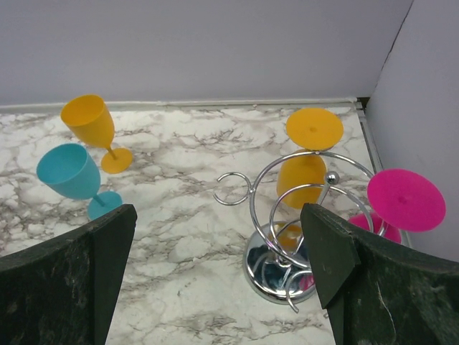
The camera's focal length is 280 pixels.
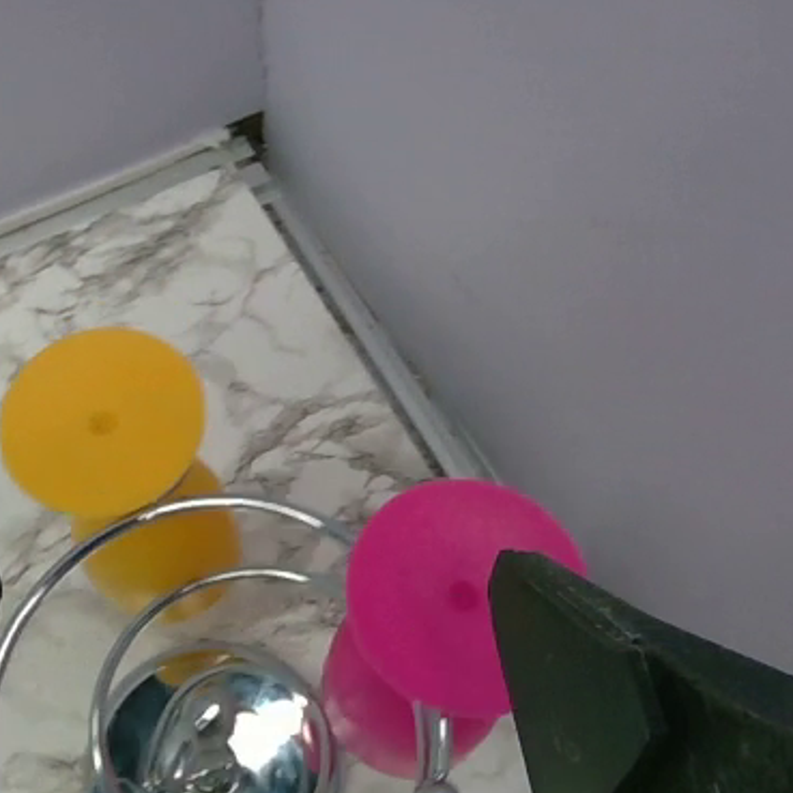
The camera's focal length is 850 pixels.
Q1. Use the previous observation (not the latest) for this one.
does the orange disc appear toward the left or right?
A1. right

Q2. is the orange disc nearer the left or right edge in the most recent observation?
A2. left

